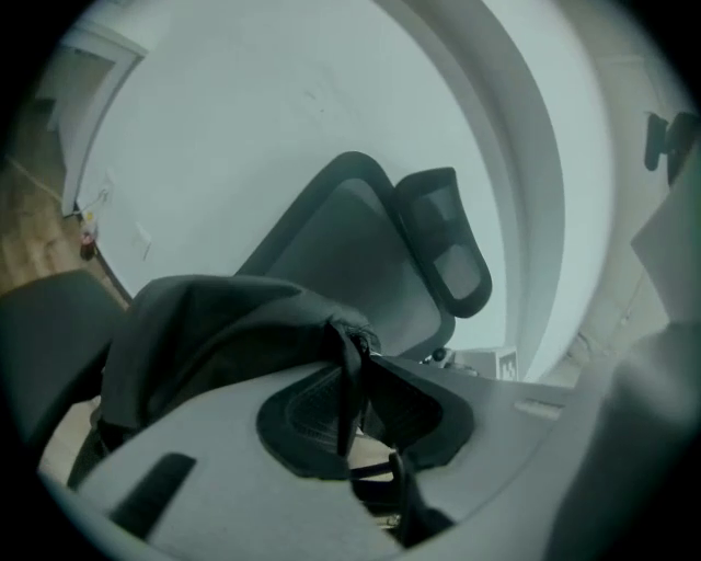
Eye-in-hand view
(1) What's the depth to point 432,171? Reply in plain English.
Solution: 9.6 in or so.
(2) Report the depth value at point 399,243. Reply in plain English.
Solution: That's 13.5 in.
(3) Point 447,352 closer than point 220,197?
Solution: Yes.
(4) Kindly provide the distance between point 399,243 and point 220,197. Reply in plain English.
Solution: Looks like 15.4 in.
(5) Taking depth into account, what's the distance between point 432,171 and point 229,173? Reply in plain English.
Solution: I'd say 15.2 in.
